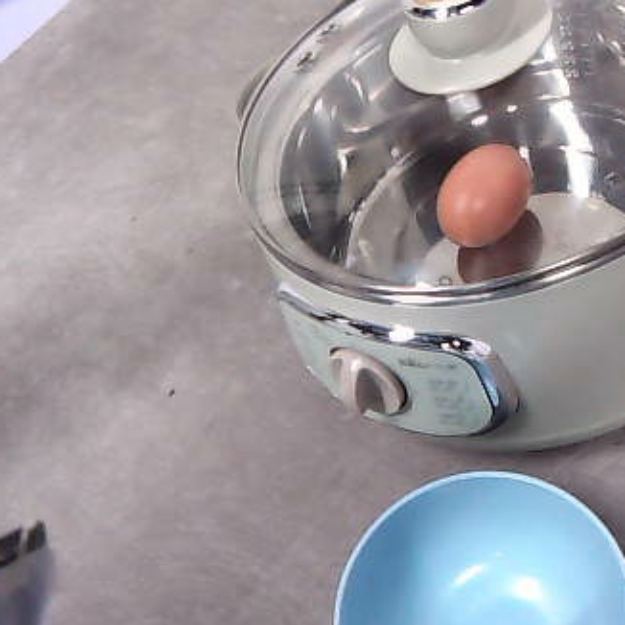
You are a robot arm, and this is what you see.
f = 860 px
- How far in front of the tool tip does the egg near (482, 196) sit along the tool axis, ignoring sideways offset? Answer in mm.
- About 318 mm
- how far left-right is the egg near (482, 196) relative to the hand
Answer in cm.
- Right by 6.2 cm
